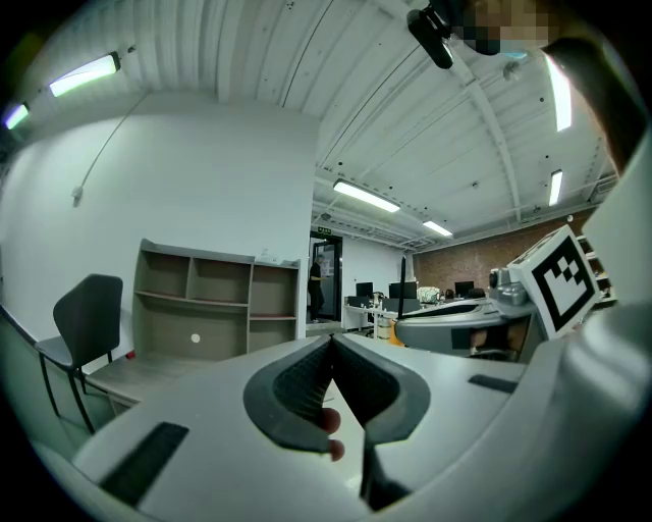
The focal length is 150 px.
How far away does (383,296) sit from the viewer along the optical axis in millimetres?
3487

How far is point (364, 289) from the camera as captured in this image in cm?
341.2

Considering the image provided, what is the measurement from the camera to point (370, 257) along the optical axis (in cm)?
445.3

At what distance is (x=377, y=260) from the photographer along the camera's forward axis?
4.539m

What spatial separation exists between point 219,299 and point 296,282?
0.445 m

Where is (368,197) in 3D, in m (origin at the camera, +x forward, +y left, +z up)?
(2.025, -0.580, 0.862)

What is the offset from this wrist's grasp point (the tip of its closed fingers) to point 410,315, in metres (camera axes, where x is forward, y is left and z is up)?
(0.053, -0.090, -0.013)

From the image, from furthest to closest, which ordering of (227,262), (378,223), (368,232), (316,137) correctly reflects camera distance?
(368,232), (378,223), (316,137), (227,262)

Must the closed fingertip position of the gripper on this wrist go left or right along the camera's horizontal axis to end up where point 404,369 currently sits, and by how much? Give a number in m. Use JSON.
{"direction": "right", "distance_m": 0.026}

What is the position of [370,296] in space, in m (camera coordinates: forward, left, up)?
(3.214, -0.944, -0.804)

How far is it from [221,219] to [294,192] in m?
0.529

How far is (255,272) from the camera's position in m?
0.846

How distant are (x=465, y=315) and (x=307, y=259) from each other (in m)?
0.940

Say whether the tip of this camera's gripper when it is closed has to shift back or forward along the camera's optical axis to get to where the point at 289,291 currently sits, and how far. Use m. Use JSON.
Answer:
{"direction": "forward", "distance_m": 0.808}

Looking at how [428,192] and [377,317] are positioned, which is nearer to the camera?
[428,192]

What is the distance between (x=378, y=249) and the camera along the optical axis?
4.639 m

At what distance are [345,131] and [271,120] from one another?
0.852 metres

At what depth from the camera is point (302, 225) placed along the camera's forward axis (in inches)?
40.56

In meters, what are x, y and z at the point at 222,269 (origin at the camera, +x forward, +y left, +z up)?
(0.767, 0.582, -0.060)

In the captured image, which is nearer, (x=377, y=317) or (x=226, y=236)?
(x=226, y=236)

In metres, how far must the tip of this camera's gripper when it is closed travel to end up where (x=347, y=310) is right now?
3.824

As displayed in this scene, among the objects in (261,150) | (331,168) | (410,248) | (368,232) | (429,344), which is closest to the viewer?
(429,344)

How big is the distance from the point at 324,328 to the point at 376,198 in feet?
9.671

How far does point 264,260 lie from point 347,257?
347.0 cm

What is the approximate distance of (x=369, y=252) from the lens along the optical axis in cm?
446.8

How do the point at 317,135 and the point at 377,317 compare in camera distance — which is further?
the point at 377,317

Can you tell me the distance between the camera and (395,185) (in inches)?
91.44
